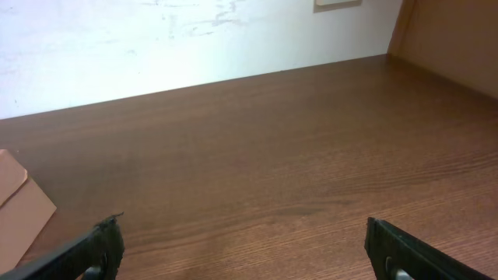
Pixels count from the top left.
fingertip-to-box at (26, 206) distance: 0.312m
